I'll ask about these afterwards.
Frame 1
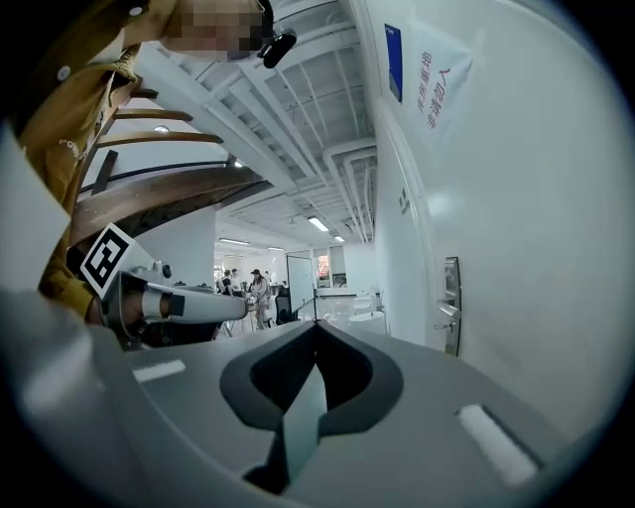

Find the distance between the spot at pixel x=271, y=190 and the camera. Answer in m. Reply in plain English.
The camera is separated from the spot at pixel x=271, y=190 by 2.05 m.

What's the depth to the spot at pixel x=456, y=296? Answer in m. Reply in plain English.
The spot at pixel x=456, y=296 has a depth from the camera of 0.32 m.

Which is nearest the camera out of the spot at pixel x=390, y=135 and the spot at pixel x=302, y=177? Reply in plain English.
Of the two, the spot at pixel x=390, y=135 and the spot at pixel x=302, y=177, the one nearest the camera is the spot at pixel x=390, y=135.

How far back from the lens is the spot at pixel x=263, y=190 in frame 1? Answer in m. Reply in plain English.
The spot at pixel x=263, y=190 in frame 1 sits 2.07 m from the camera.

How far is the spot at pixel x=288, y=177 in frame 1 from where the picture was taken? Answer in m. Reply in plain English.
The camera is separated from the spot at pixel x=288, y=177 in frame 1 by 1.84 m.

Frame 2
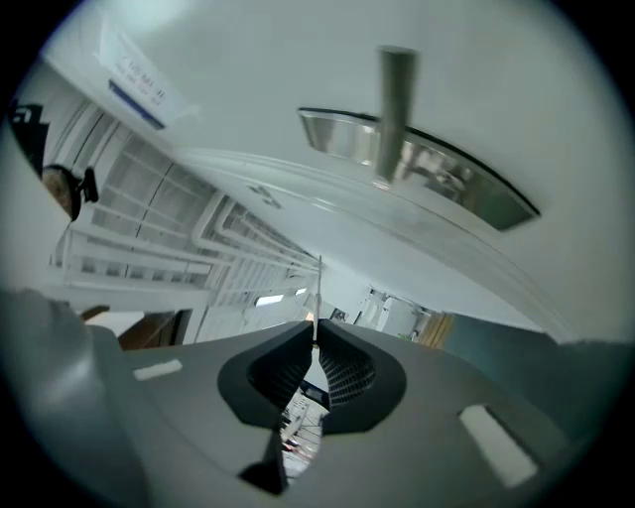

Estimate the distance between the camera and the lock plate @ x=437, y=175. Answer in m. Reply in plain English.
The lock plate @ x=437, y=175 appears at a camera distance of 0.14 m.

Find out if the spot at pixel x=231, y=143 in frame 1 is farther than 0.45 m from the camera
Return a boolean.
true

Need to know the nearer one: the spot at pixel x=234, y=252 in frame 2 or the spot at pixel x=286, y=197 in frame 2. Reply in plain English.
Depth-wise, of the spot at pixel x=234, y=252 in frame 2 and the spot at pixel x=286, y=197 in frame 2, the nearer is the spot at pixel x=286, y=197 in frame 2.

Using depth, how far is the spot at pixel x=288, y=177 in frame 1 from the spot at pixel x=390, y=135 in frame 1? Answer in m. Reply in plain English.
The actual distance between the spot at pixel x=288, y=177 in frame 1 and the spot at pixel x=390, y=135 in frame 1 is close to 1.48 m.

